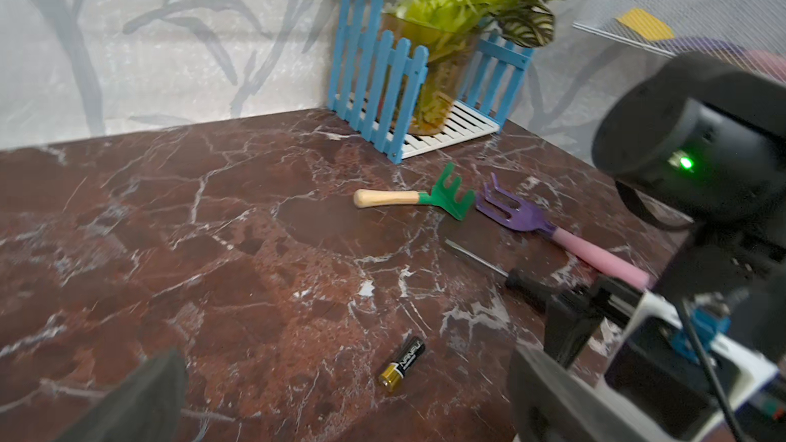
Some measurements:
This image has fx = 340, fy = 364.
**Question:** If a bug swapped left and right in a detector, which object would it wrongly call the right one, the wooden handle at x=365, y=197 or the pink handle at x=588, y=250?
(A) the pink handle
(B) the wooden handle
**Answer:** B

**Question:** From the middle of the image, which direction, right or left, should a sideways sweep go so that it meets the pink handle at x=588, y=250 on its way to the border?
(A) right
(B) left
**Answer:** A

